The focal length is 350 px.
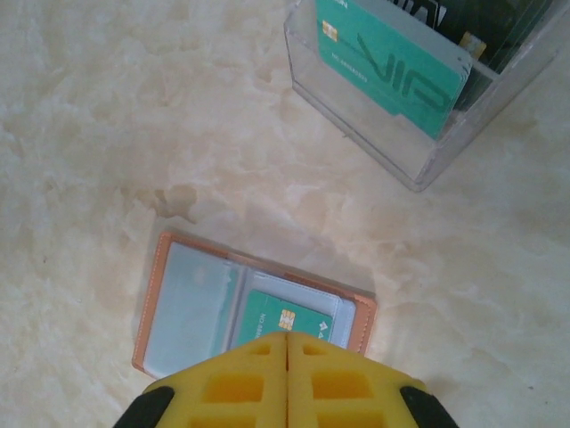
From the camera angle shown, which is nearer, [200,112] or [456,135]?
[456,135]

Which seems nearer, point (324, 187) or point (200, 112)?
point (324, 187)

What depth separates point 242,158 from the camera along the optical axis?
9.37 inches

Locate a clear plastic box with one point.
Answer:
(405, 85)

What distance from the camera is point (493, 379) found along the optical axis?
0.17 metres

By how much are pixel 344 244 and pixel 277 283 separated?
0.05 metres

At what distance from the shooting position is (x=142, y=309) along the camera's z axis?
0.26 m

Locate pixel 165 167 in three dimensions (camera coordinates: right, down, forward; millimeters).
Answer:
(-91, -38, 264)

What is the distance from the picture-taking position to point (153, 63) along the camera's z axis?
275 millimetres

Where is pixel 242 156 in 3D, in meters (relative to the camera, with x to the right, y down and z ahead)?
(-0.029, -0.042, 0.238)

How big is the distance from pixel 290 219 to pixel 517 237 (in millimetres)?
123

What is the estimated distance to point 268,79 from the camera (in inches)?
9.19

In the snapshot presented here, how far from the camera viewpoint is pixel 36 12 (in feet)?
1.12

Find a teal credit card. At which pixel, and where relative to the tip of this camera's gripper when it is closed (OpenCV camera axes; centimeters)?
(283, 319), offset (-0.2, 2.5, 11.4)

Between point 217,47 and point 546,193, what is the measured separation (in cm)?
22.3

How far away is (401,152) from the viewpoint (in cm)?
19.5

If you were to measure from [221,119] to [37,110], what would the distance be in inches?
8.35

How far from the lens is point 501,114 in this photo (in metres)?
0.18
